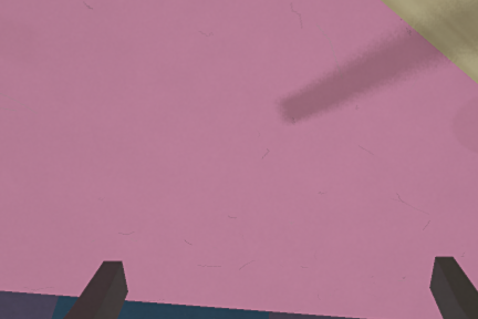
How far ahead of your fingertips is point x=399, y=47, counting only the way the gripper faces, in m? 0.066 meters or so.
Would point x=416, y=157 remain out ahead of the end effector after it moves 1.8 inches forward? Yep
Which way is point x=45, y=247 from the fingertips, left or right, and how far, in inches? It's 5.0 inches left.
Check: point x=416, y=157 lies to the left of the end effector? Nope
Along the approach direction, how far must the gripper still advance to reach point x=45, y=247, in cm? Point x=45, y=247: 9.2 centimeters.
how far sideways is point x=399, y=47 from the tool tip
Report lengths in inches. 1.8 inches right.
